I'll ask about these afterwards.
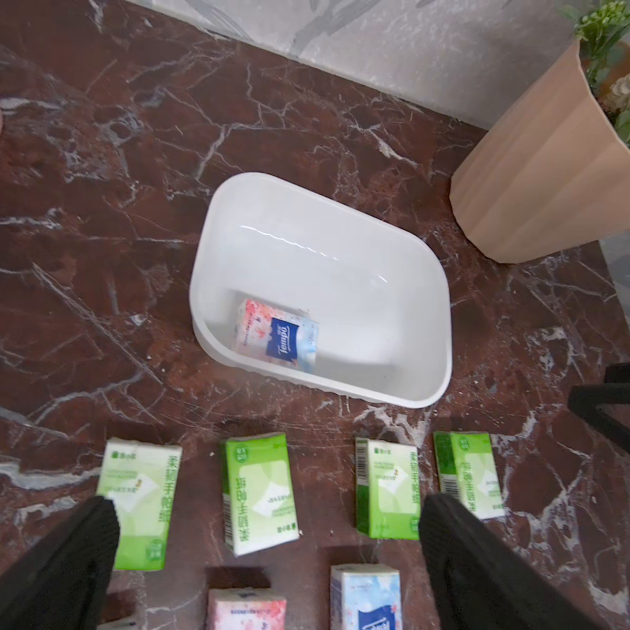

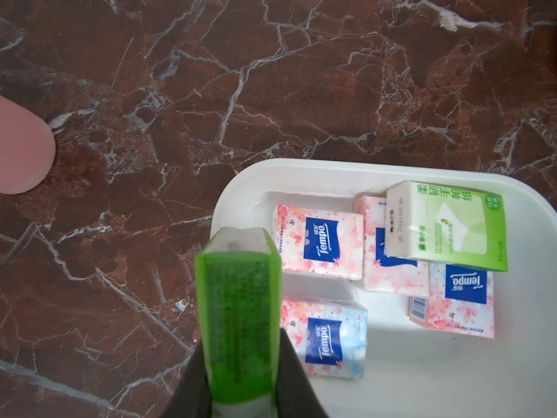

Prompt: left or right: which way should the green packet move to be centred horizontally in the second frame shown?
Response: left

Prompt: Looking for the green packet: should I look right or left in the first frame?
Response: left

